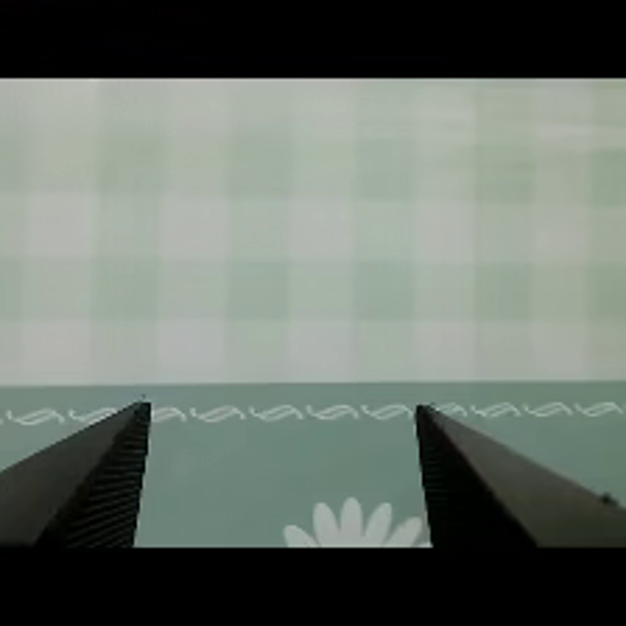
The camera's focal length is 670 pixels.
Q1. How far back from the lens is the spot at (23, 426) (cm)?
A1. roughly 37.8 centimeters

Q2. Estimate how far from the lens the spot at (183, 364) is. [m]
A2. roughly 0.391 meters

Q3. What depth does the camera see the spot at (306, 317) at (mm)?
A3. roughly 403 millimeters

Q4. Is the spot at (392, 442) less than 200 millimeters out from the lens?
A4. no

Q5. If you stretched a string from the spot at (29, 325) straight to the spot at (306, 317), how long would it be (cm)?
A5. roughly 15.9 centimeters

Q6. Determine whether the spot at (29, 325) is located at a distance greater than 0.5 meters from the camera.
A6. no

